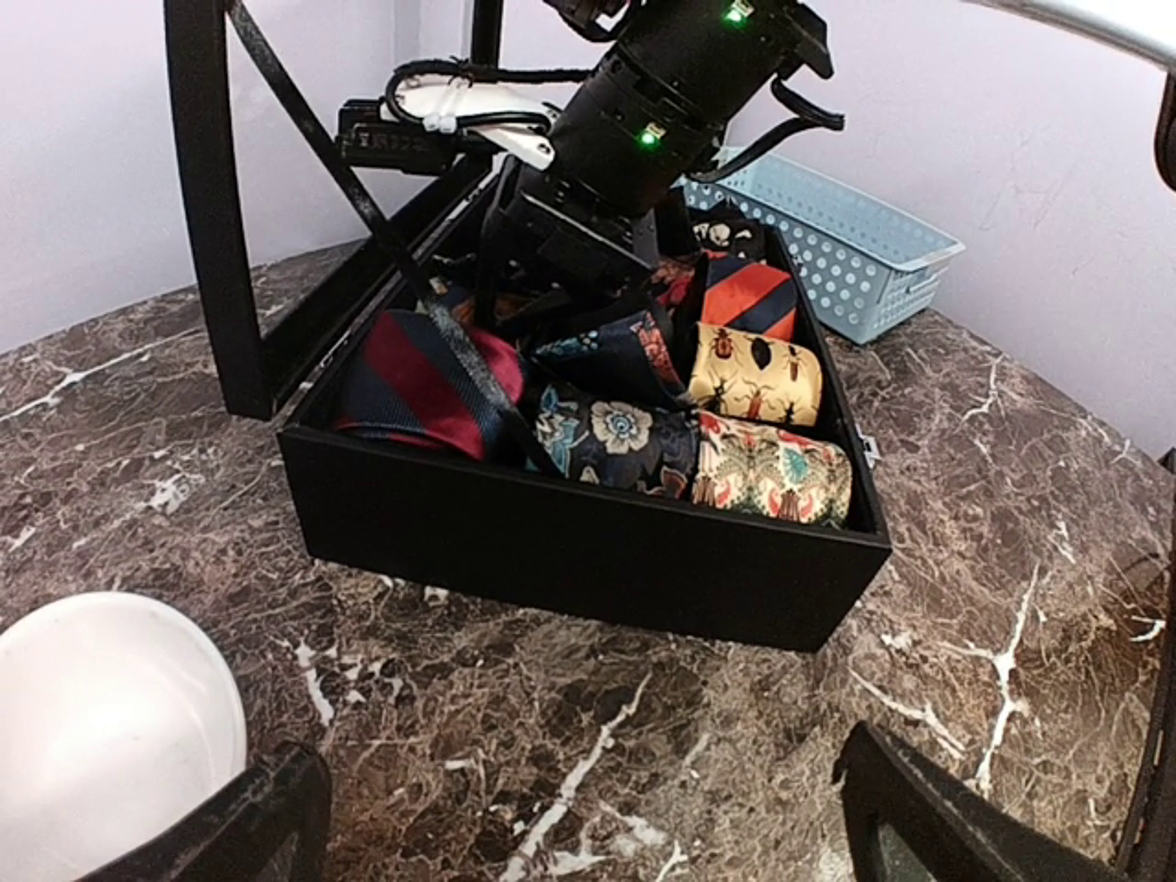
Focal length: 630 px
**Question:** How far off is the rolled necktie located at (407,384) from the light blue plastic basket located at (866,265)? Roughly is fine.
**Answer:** 16 inches.

